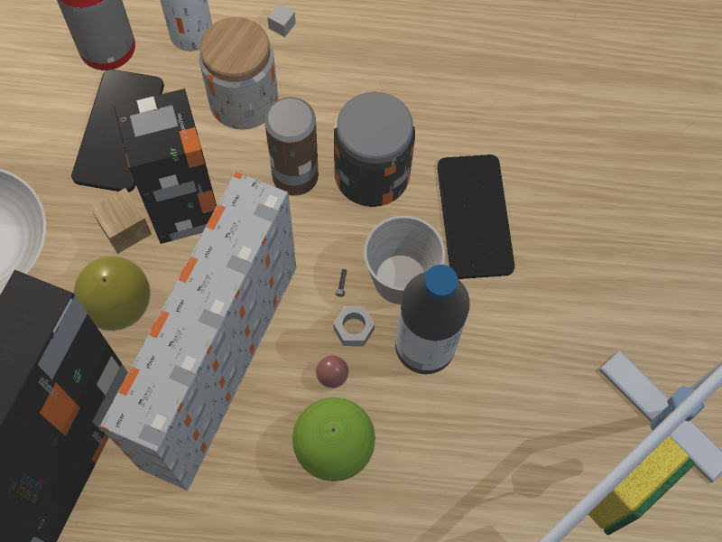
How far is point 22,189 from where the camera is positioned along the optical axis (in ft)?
3.79

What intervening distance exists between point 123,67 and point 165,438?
0.54 metres

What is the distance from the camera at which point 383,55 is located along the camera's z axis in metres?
1.25

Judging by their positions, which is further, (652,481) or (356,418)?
(356,418)

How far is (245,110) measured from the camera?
1168 mm

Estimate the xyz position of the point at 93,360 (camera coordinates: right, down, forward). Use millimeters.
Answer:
(-244, 82, 946)

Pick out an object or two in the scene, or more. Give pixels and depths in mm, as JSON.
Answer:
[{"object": "nut", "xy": [354, 314], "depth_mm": 1118}, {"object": "phone", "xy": [104, 135], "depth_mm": 1199}, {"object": "box", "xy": [206, 333], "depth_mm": 919}, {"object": "cube", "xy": [282, 20], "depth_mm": 1243}]

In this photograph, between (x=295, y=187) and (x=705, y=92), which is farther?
(x=705, y=92)

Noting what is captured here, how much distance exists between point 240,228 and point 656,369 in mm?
479

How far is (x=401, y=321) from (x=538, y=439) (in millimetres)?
203

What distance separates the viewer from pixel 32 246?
114.0 centimetres

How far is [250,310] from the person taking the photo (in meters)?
1.01

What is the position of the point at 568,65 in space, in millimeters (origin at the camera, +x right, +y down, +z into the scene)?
(251, -248, 1254)

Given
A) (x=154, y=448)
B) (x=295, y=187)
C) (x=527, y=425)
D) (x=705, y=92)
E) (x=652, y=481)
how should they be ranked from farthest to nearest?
(x=705, y=92) → (x=295, y=187) → (x=527, y=425) → (x=154, y=448) → (x=652, y=481)

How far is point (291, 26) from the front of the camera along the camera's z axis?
1.26m

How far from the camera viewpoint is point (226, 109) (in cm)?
117.1

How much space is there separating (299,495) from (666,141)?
591 millimetres

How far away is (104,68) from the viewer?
1.24 m
